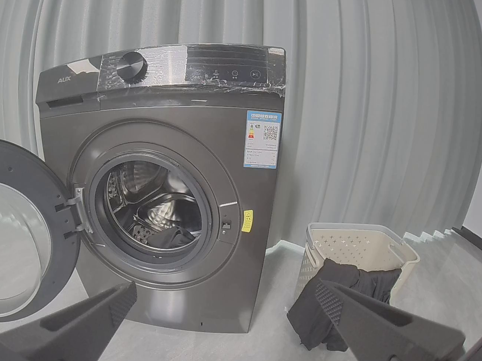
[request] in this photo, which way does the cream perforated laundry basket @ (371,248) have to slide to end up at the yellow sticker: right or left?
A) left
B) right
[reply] A)
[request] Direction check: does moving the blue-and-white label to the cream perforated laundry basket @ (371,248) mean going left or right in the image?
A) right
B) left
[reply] A)
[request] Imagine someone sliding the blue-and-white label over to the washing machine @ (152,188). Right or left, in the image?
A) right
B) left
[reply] B)
